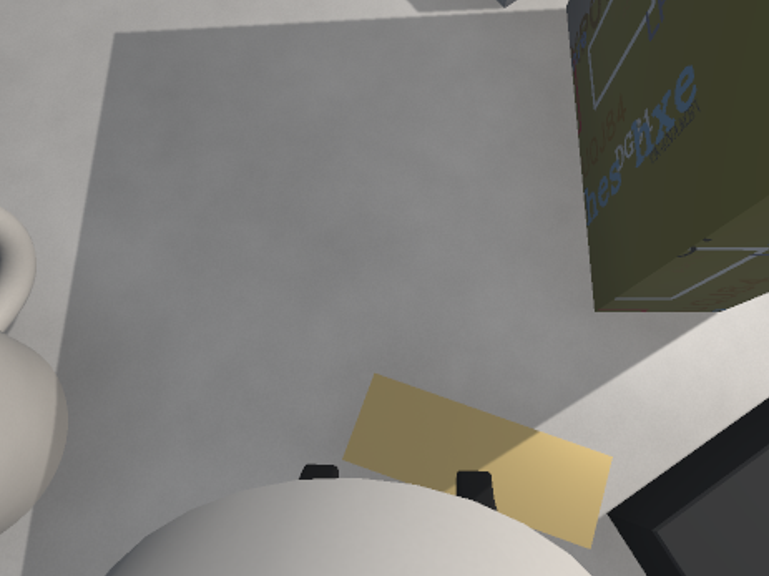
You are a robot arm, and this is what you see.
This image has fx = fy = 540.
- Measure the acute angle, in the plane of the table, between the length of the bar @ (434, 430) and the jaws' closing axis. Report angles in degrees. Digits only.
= 17
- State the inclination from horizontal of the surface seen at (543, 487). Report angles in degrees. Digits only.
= 0
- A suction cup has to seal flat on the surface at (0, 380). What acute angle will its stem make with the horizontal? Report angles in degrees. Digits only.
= 6
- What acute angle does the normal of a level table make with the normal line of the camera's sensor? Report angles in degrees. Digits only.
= 16
